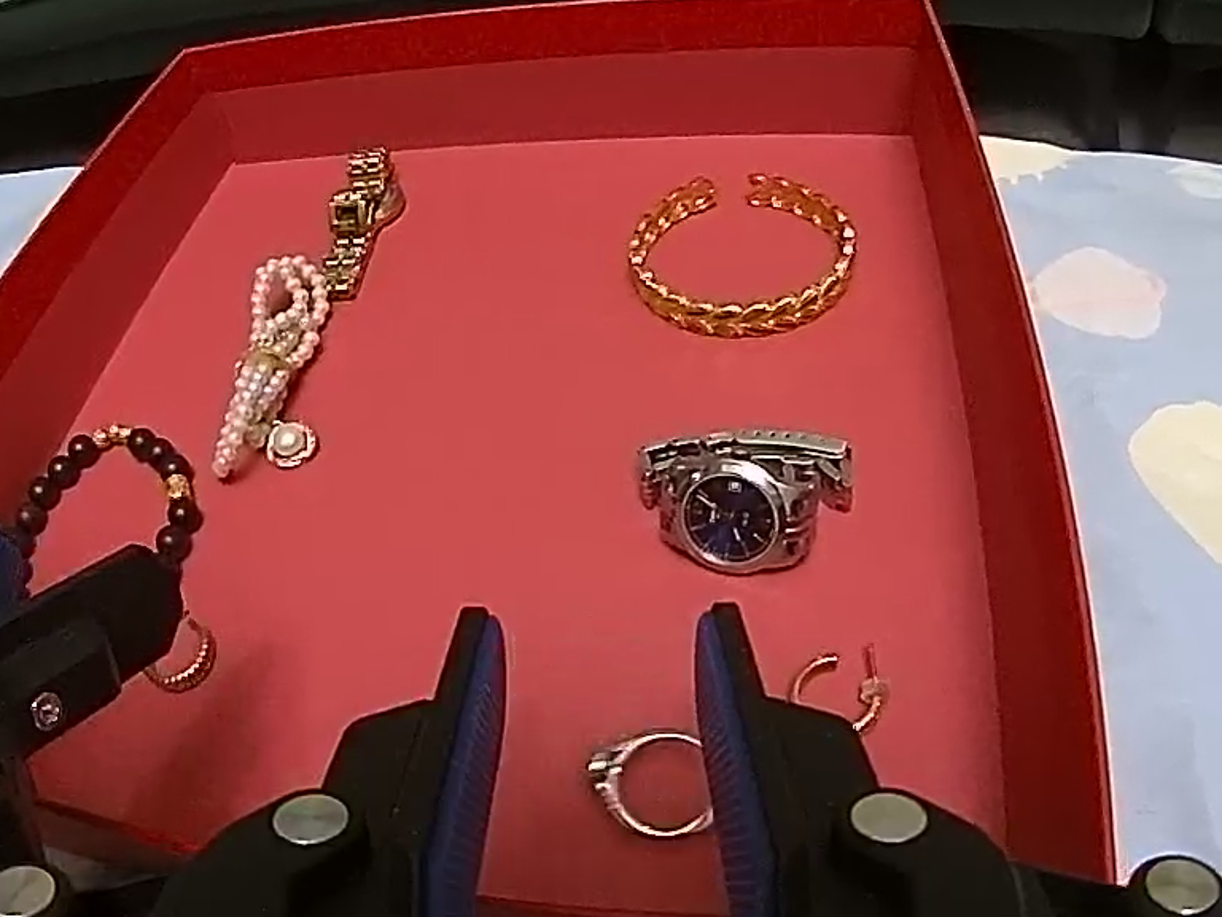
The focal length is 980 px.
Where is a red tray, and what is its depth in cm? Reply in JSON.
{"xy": [481, 403], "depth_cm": 23.4}
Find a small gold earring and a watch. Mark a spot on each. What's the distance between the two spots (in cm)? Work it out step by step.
Small gold earring: at (871, 691), depth ≈ 16.8 cm
Watch: at (737, 497), depth ≈ 18.6 cm
Offset in the image plane ≈ 4.1 cm
Depth offset = 18.6 − 16.8 = 1.8 cm
Total distance = √(offset in the image plane² + depth offset²) = √(4.1² + 1.8²) = 4.5 cm
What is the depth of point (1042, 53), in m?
0.992
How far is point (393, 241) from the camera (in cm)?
28.3
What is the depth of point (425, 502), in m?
0.216
